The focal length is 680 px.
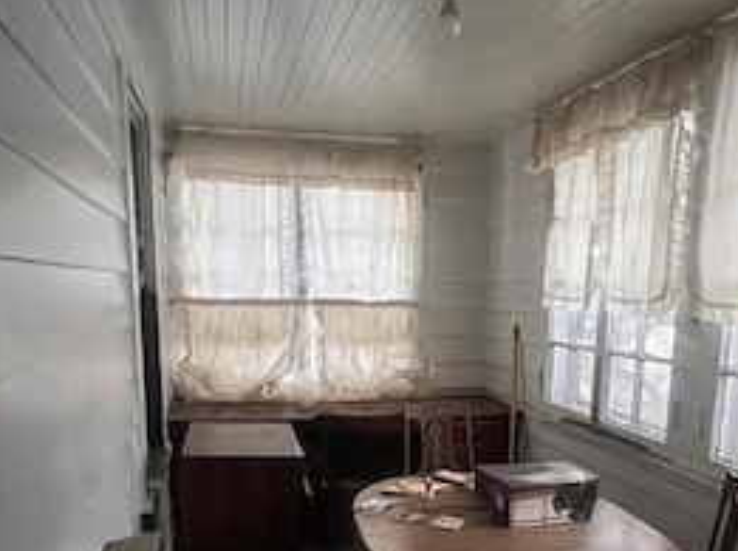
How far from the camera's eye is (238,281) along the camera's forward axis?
4446 mm

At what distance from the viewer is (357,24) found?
2.78 metres

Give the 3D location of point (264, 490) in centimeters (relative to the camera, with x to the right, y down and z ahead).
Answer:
(-38, 82, 249)

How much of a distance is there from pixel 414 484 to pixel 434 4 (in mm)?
1713

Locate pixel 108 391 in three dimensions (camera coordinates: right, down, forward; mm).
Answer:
(-649, 312, 1759)

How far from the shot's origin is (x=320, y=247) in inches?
180

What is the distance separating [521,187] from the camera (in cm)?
436

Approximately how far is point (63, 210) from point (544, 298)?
9.86 feet

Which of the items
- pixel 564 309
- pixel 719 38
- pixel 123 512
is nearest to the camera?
pixel 123 512

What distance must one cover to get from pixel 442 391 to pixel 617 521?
2.54 meters

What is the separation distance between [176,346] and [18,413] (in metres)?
3.50

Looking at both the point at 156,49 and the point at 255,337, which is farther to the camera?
the point at 255,337

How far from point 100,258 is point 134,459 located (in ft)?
2.68

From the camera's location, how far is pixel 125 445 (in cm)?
204

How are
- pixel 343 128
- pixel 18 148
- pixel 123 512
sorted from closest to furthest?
pixel 18 148, pixel 123 512, pixel 343 128

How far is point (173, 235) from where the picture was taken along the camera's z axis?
436 centimetres

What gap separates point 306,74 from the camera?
3464mm

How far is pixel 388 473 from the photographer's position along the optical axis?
413 centimetres

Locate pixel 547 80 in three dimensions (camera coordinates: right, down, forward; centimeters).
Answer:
(86, -86, 343)

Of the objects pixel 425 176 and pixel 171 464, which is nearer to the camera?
pixel 171 464

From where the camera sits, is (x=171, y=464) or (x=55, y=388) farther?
(x=171, y=464)

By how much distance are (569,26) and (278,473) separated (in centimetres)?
198

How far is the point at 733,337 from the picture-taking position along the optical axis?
237cm
